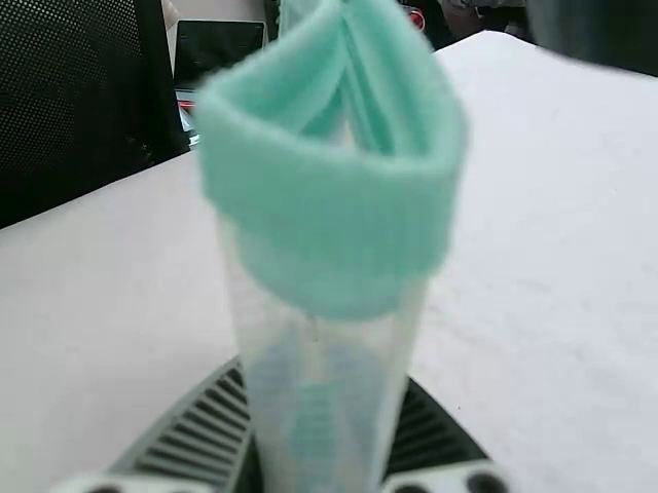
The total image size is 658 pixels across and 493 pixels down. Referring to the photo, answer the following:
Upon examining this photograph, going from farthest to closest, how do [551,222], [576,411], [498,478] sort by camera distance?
[551,222], [576,411], [498,478]

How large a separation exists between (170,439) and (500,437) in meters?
0.187

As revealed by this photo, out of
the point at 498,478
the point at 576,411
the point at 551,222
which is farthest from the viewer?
the point at 551,222

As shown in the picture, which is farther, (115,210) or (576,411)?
(115,210)

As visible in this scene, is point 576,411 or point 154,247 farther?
point 154,247

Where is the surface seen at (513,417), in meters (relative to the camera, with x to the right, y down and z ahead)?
(0.092, 0.084, 0.233)

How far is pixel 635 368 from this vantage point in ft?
0.829

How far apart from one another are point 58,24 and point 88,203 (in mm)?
214

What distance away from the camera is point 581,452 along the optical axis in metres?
0.222

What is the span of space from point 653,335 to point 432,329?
122mm

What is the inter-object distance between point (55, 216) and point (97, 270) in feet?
0.288

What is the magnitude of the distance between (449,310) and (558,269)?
0.079 metres

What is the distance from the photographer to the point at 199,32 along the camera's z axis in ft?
4.181

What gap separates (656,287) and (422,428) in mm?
265

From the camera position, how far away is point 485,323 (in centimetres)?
27.2

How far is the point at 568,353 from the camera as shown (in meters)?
0.257

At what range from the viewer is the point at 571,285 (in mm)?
288

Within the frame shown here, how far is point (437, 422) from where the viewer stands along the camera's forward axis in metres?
0.096

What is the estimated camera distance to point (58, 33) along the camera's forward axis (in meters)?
0.464

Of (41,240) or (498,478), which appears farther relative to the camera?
(41,240)

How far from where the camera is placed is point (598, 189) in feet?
1.166

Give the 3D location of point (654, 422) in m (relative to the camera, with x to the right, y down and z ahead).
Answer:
(0.164, 0.088, 0.233)

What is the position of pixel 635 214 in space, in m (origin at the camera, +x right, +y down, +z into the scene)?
(0.221, -0.025, 0.335)
